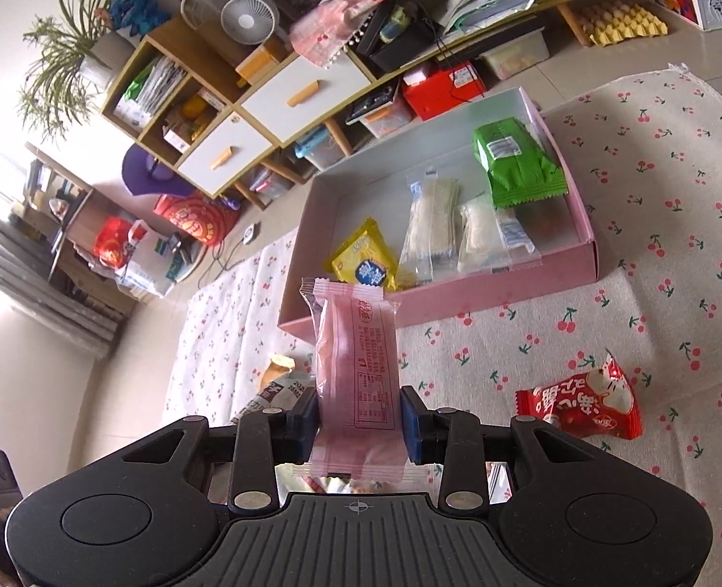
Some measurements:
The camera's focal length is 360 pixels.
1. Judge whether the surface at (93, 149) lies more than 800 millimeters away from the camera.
yes
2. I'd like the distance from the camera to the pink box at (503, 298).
229 millimeters
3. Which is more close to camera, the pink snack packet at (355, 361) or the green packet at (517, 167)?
the pink snack packet
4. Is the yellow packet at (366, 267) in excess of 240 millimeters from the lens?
yes
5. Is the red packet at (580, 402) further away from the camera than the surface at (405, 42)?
no
